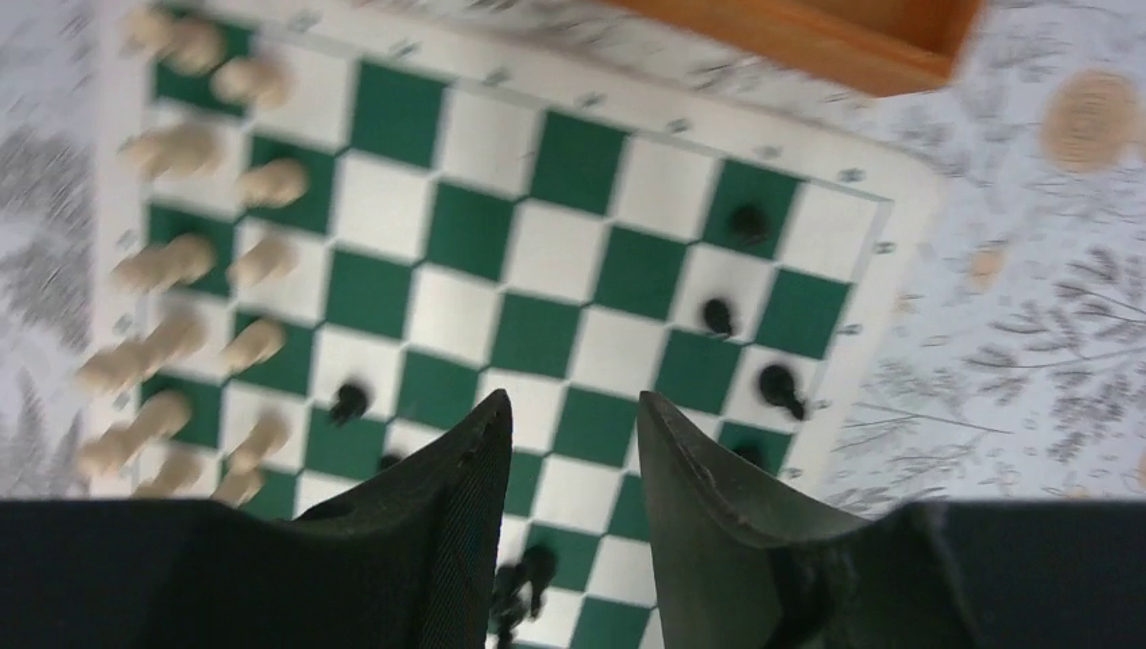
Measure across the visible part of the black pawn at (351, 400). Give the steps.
Actual span ≈ 1.9 cm
Edges: (343, 425), (357, 384)
Span in pixels = √((357 − 343)² + (425 − 384)²) = 43 px
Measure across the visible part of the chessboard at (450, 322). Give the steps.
Actual span ≈ 33.1 cm
Edges: (99, 222), (835, 433)
Span in pixels = √((835 − 99)² + (433 − 222)²) = 766 px
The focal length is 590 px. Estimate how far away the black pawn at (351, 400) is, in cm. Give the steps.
Distance from the camera = focal length × actual span ÷ span in pixels = 590 × 1.9 ÷ 43 = 26.1 cm
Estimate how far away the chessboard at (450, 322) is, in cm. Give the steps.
Distance from the camera = focal length × actual span ÷ span in pixels = 590 × 33.1 ÷ 766 = 25.5 cm
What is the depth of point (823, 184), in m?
0.240
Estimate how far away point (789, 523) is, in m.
0.067
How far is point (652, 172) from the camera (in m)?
0.236
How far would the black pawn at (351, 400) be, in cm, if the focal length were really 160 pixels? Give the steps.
Distance from the camera = focal length × actual span ÷ span in pixels = 160 × 1.9 ÷ 43 = 7.1 cm
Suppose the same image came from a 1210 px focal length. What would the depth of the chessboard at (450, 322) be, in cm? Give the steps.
Distance from the camera = focal length × actual span ÷ span in pixels = 1210 × 33.1 ÷ 766 = 52.3 cm
